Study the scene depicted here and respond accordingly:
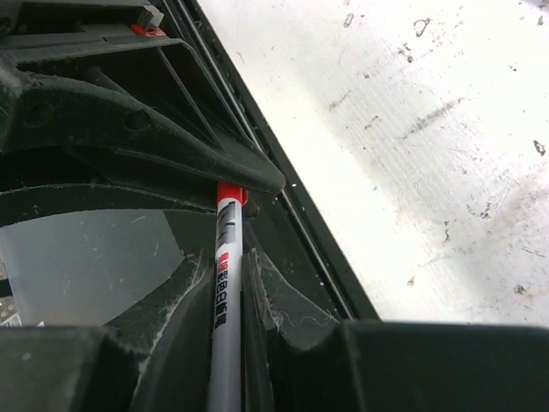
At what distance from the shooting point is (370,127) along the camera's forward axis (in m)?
0.34

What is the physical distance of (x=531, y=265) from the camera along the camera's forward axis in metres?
0.28

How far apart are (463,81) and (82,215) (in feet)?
1.54

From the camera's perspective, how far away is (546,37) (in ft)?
0.91

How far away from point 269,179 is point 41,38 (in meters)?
0.10

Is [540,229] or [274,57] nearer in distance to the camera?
[540,229]

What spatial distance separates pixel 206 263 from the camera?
4.76 inches

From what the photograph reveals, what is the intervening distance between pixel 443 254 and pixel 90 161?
262mm

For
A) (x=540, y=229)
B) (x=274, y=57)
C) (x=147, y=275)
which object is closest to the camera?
(x=540, y=229)

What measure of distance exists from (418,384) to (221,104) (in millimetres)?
163

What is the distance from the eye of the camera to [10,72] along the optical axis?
0.09 meters

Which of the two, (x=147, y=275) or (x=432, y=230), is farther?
(x=147, y=275)

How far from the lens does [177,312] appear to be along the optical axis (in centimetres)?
8.1

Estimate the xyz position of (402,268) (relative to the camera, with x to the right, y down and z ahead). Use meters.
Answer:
(0.100, 0.049, 0.323)

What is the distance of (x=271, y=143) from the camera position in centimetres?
38.2

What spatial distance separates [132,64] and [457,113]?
0.810 feet

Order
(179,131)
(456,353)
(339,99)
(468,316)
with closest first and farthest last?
1. (456,353)
2. (179,131)
3. (468,316)
4. (339,99)

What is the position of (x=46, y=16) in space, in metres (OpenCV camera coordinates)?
(-0.068, -0.056, 0.111)

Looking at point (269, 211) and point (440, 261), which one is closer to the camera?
point (440, 261)

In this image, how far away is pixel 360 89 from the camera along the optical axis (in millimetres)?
339

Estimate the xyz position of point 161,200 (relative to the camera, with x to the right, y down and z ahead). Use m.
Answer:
(-0.047, -0.002, 0.161)

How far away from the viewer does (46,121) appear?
10.2cm

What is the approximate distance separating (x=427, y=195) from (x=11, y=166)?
27.9cm
